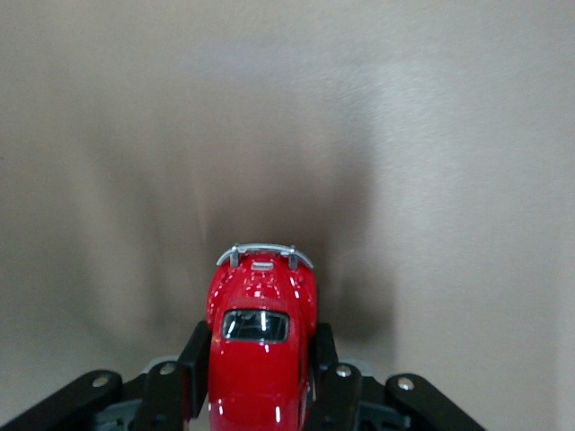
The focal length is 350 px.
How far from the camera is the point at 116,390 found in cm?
10.7

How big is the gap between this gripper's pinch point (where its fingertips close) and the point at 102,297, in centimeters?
8.1

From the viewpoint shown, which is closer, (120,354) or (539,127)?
(539,127)

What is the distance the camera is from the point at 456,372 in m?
0.159

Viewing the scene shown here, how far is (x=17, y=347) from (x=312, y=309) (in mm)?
153

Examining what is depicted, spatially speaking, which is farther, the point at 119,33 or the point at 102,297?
the point at 102,297

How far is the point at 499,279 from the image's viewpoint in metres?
0.150

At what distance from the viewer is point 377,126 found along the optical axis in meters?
0.142

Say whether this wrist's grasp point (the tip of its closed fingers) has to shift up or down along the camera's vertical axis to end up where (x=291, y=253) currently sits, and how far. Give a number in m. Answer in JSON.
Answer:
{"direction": "up", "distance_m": 0.045}

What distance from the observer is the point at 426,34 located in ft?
0.440

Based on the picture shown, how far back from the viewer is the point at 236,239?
0.154 metres

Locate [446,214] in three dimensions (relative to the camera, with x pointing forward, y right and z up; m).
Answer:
(0.146, 0.066, 0.001)

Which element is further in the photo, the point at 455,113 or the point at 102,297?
the point at 102,297

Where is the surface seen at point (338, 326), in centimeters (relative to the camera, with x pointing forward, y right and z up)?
(15.9, 2.2, -5.0)

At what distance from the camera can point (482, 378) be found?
0.520 ft

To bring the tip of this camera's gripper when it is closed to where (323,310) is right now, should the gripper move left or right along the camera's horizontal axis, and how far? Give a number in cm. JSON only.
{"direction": "right", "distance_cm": 2.6}

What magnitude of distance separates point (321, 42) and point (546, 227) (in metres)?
0.121

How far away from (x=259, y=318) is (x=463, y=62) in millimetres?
125

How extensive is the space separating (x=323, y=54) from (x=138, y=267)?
12.4 cm

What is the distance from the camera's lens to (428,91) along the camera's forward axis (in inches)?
5.43

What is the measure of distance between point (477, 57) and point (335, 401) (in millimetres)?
134

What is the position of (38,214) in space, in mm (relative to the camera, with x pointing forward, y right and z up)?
(159, -116, 1)

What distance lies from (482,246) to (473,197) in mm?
22

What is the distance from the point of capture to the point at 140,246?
0.520 ft

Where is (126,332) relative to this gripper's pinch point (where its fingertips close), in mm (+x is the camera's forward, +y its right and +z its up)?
(3, -68, 4)
